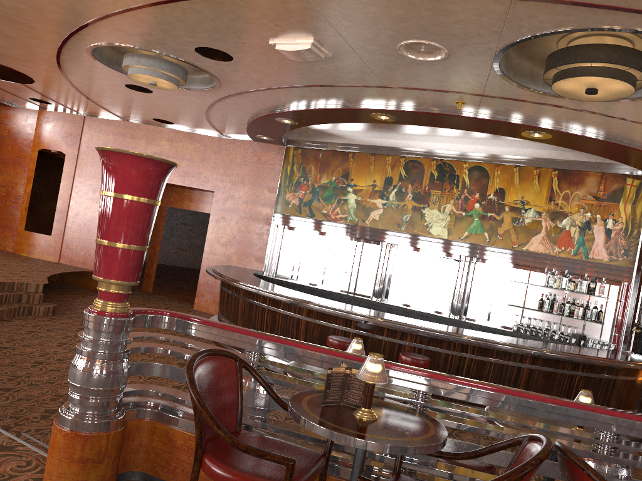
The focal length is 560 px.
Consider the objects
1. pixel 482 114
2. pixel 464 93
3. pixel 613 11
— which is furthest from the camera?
pixel 482 114

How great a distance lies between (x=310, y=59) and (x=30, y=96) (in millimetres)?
7873

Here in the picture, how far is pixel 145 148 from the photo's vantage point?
11.4m

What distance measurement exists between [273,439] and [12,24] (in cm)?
606

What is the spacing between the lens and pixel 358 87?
20.9 ft

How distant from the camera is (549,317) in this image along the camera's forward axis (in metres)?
8.59

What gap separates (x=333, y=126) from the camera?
9574 millimetres

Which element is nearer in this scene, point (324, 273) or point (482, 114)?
point (482, 114)

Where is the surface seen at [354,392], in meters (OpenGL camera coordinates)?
(0.14, -0.60, -2.30)

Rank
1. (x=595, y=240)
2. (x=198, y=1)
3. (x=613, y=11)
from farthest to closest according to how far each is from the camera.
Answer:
(x=595, y=240), (x=198, y=1), (x=613, y=11)

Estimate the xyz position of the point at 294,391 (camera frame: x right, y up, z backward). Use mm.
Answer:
(-308, -1692, -6576)

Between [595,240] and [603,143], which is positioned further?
[595,240]

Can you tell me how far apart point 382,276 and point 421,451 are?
784cm

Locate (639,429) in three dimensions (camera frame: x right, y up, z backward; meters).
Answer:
(1.38, -0.78, -2.40)

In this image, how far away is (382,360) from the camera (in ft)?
7.17

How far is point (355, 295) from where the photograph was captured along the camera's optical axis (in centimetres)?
995

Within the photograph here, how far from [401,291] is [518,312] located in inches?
78.0

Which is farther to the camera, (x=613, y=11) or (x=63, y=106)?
(x=63, y=106)

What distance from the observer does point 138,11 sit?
17.1ft

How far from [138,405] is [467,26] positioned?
11.6ft

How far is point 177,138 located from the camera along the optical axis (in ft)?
37.4

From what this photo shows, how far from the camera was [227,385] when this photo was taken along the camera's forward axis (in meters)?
2.51

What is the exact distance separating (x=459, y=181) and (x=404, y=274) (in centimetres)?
186
